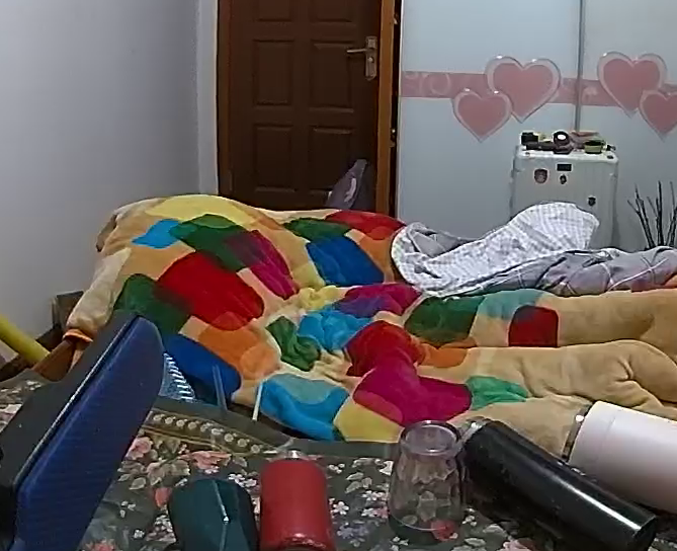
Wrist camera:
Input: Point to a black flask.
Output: (558,489)
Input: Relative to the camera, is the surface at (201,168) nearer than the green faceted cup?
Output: no
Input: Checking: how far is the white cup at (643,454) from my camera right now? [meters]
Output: 0.49
